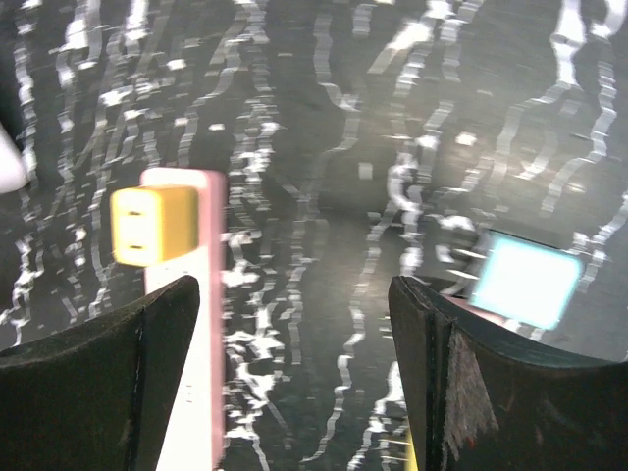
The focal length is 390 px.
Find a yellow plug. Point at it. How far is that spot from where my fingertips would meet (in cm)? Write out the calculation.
Where the fingertips would meet: at (293, 282), depth ~ 14.9 cm
Yellow plug: at (153, 218), depth ~ 19.7 cm
Forward = object depth - fingertip depth = 19.7 - 14.9 = 4.8 cm
Right of the fingertips ~ -7.4 cm
Down from the fingertips ~ -2.7 cm
Straight-line distance = sqrt(forward**2 + right**2 + down**2) = sqrt(4.8**2 + (-7.4)**2 + (-2.7)**2) = 9.2 cm
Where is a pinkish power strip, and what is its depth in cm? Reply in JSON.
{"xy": [192, 442], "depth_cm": 27.8}
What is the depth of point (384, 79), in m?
0.22
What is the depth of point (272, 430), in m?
0.29
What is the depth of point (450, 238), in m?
0.23
